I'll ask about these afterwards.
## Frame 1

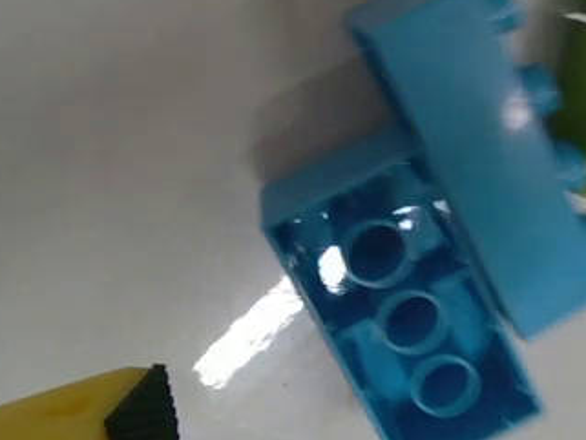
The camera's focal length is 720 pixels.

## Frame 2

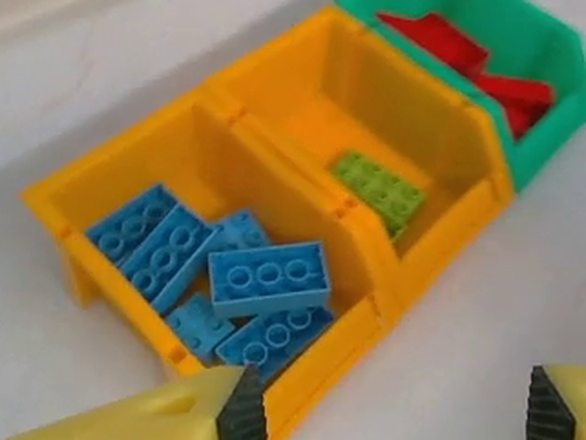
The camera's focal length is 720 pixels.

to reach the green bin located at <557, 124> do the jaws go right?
yes
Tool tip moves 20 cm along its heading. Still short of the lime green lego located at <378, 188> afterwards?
yes
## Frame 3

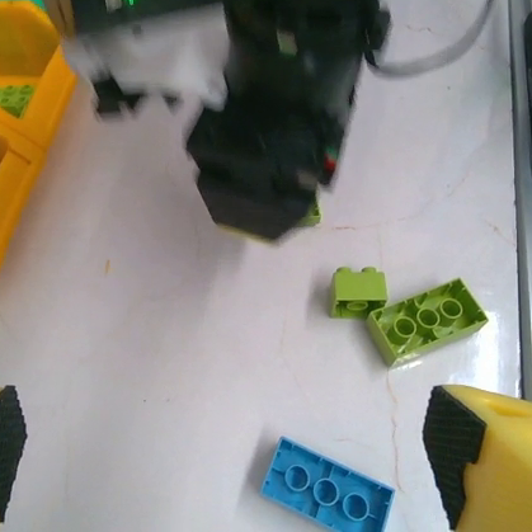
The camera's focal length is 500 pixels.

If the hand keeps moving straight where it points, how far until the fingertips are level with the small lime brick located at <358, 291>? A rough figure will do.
19 cm
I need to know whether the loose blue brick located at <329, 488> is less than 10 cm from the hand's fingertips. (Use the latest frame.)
no
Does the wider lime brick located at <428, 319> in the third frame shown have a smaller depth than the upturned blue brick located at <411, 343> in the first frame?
no
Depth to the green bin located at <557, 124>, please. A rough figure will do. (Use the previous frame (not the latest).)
52 cm
